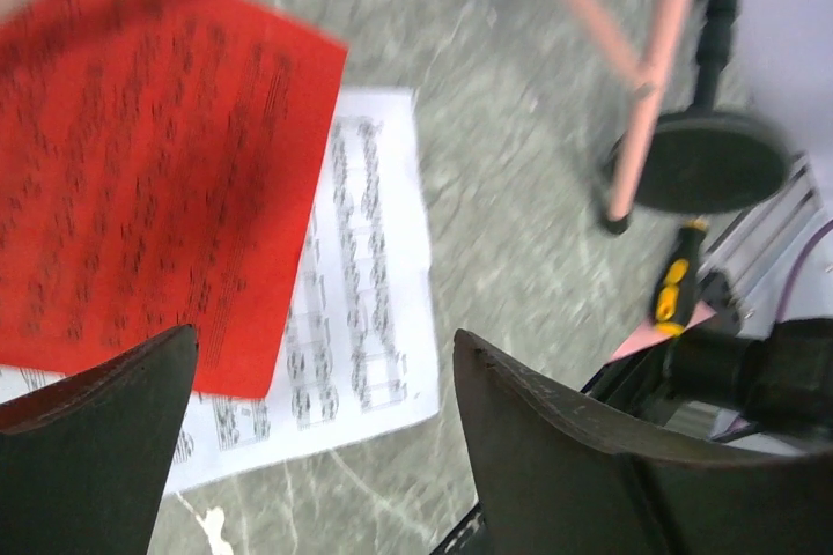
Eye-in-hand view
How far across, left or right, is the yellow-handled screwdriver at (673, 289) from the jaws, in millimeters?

Should be 281 mm right.

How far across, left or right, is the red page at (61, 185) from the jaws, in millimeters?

Should be 128 mm left.

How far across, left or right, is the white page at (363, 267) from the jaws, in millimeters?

Should be 17 mm right.

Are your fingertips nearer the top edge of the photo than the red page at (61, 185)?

No.

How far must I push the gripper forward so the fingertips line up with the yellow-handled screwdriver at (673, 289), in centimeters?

Something like 17.8 cm.

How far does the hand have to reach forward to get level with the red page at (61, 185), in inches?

Still 3.9 in.

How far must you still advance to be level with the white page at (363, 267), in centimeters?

That'd be 11.8 cm.

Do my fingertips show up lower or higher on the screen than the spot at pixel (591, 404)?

In the shot, the fingertips appear higher than the spot at pixel (591, 404).

